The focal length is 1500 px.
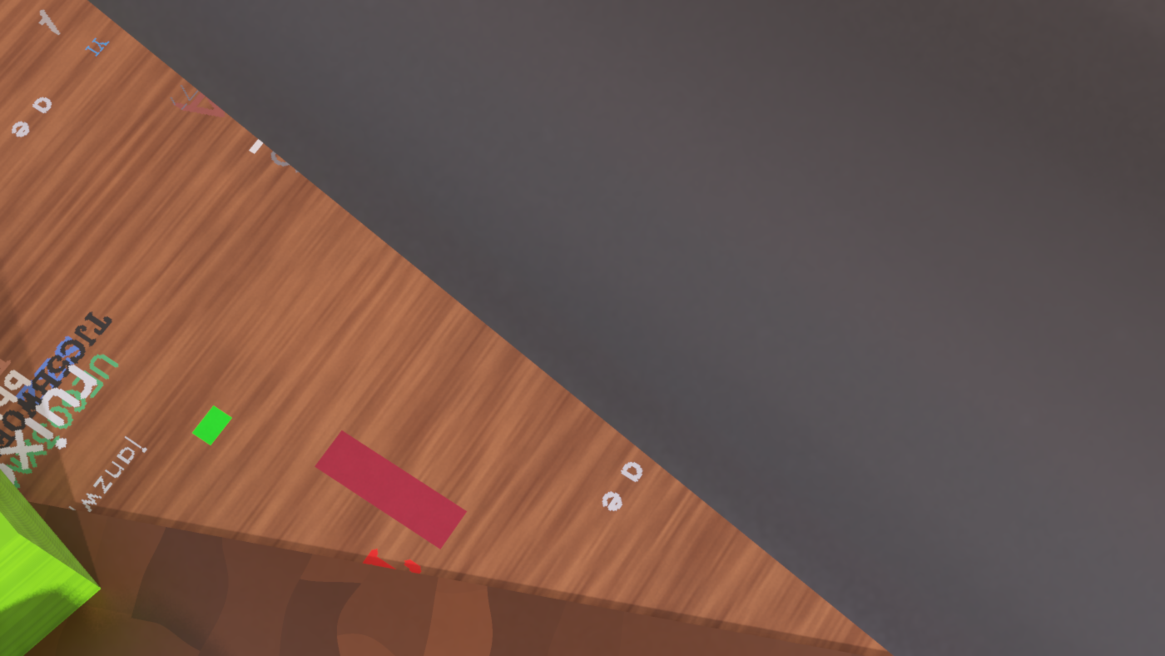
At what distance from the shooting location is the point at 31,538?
394 mm

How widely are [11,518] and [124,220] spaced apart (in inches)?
5.05

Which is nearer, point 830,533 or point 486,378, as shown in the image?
point 830,533

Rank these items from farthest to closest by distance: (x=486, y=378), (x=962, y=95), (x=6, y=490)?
(x=486, y=378) → (x=6, y=490) → (x=962, y=95)

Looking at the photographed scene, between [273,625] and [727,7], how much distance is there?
34.3cm

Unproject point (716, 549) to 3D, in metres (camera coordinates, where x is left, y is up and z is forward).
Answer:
(-0.040, -0.065, 0.442)

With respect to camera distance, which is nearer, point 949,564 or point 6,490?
point 949,564

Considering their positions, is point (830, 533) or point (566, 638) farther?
point (566, 638)

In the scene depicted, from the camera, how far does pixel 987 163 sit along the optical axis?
119 millimetres

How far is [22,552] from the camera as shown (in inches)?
15.32

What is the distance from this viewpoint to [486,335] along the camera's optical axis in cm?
46.9

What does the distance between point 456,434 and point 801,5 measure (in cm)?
34.1

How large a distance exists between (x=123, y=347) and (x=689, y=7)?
1.233 feet

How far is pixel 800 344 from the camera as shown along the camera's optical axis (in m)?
0.126

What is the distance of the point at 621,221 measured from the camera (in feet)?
0.438

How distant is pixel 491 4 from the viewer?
0.449 feet

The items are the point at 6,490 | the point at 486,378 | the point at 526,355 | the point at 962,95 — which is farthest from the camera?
the point at 486,378

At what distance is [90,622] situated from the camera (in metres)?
0.437

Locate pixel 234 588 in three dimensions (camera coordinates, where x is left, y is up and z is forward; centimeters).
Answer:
(10.2, -7.6, 44.0)

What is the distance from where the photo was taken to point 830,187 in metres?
0.124

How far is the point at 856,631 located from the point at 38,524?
9.33 inches

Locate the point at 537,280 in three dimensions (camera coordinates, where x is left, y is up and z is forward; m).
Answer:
(0.004, 0.004, 0.143)
